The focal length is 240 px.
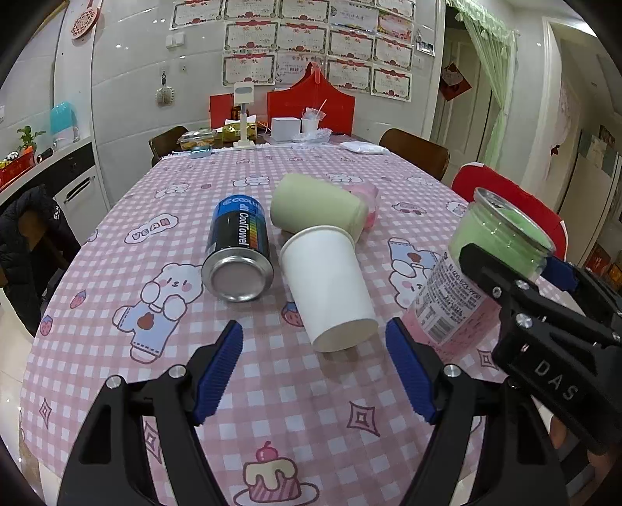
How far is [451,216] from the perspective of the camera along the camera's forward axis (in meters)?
0.43

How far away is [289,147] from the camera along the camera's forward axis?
73.8 centimetres

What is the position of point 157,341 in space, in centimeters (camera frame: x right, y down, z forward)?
(-14.3, 7.5, 17.8)

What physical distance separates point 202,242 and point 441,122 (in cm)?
249.8

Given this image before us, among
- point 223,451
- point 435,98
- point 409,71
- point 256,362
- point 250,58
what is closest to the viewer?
point 223,451

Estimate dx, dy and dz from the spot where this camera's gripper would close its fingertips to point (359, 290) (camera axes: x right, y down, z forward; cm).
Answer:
(3.5, -1.2, 4.7)

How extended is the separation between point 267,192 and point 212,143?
536mm

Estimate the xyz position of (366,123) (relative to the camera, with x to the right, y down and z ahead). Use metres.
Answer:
(0.319, -0.818, 1.255)

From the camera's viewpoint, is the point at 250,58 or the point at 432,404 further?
the point at 250,58

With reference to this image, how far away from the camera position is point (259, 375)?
171 mm

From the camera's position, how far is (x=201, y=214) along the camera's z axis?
36.0cm

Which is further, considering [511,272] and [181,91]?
[181,91]

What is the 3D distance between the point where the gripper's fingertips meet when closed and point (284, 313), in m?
0.10

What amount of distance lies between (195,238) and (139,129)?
1.23 metres

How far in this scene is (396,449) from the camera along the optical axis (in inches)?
4.95

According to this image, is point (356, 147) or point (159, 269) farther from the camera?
point (356, 147)

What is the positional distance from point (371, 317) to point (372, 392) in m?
0.06

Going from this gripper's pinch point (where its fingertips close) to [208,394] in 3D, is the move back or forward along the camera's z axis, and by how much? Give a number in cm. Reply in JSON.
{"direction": "back", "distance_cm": 5.9}

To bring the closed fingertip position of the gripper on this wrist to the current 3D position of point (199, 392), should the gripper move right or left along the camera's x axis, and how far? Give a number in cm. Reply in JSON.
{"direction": "left", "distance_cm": 3.9}

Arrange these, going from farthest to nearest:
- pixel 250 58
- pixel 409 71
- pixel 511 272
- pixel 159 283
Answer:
1. pixel 409 71
2. pixel 250 58
3. pixel 159 283
4. pixel 511 272

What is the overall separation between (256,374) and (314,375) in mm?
46

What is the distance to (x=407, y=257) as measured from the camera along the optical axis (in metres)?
0.31

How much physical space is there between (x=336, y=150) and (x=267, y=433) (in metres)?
0.79

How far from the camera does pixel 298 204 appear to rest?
27.5 cm

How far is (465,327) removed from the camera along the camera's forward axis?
0.12m

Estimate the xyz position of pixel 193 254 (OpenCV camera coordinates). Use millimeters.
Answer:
(-152, -7, 278)

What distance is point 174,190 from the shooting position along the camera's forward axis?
1.407 feet
